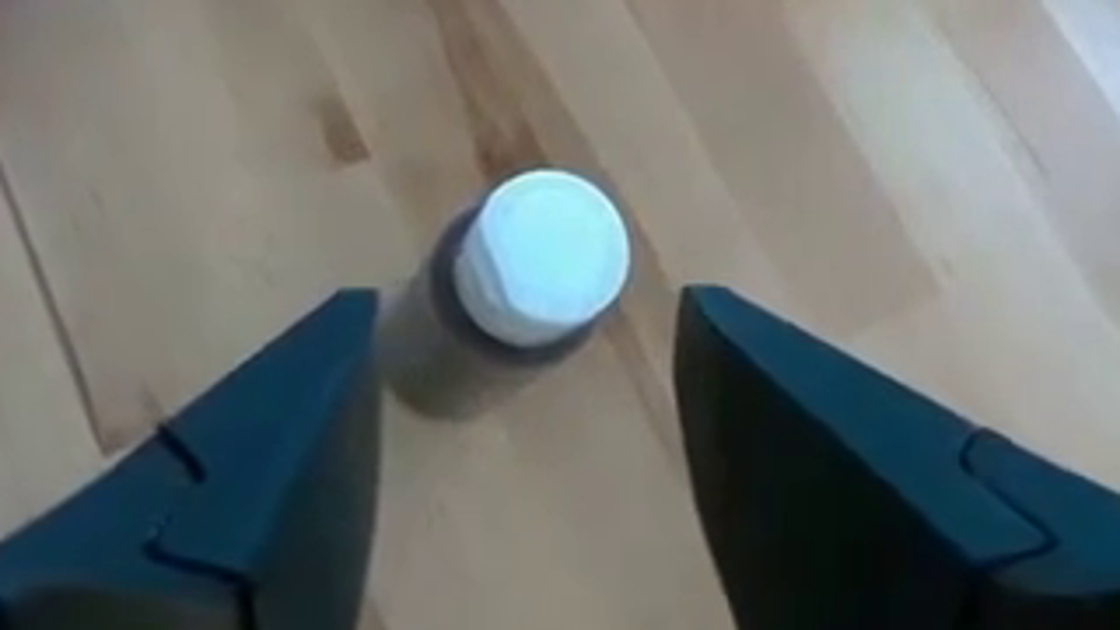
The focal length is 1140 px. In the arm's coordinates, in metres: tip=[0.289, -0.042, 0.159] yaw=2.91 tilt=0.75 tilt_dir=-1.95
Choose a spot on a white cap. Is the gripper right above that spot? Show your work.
White cap: pixel (516, 281)
Going straight down, the gripper lands at: (393, 500)
Error right in the image ≈ 0.011 m
Error up in the image ≈ 0.026 m
Image right, in the arm's axes = (cos(yaw), sin(yaw)) = (cos(2.91), sin(2.91)) = (-0.973, 0.230)
Image up, in the arm's axes = (-sin(yaw), cos(yaw)) = (-0.230, -0.973)
Move = error right × image right + error up × image up = 0.011 × (-0.973, 0.230) + 0.026 × (-0.230, -0.973) = (-0.017, -0.023) m
Target = tip + move = (0.289, -0.042) + (-0.017, -0.023) = (0.272, -0.065) m
Length of the move = √((-0.017)² + (-0.023)²) = 0.029 m
Lined up (within 0.02 m)? 0.029 ≥ 0.02, so no
